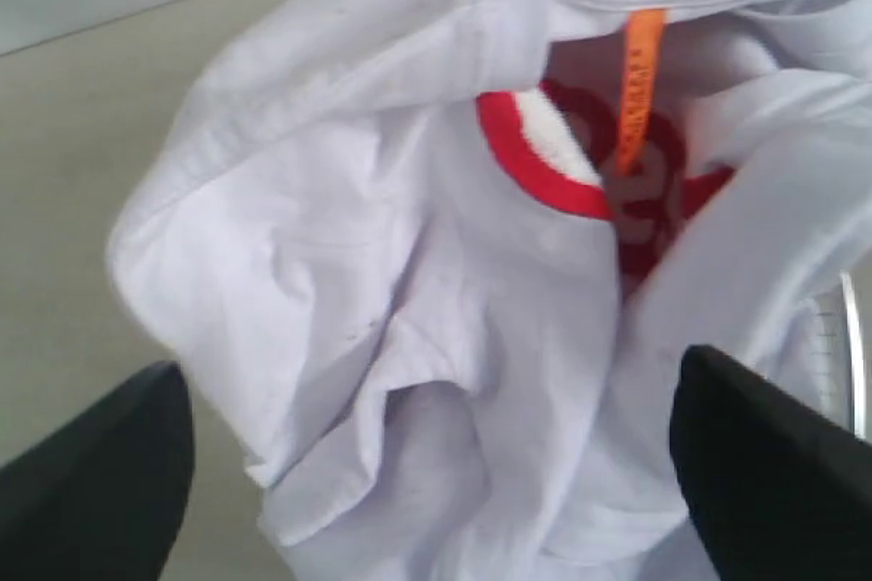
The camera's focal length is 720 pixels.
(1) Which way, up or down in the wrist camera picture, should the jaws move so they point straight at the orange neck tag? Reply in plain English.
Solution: To face the orange neck tag head-on, the arm should shift in its camera frame up.
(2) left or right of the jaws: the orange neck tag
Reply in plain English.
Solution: Relative to the gripper, the orange neck tag is on the right.
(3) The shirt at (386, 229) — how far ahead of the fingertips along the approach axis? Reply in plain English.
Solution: Ignoring sideways offset, the shirt is ahead of the fingertips along the gripper's pointing direction by 128 millimetres.
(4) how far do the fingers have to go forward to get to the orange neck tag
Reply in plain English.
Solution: Depth-wise, along the approach, the orange neck tag lies in front of the fingers by 136 millimetres.
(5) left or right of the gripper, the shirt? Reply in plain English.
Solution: Compared with the jaws, the shirt is off to the left.
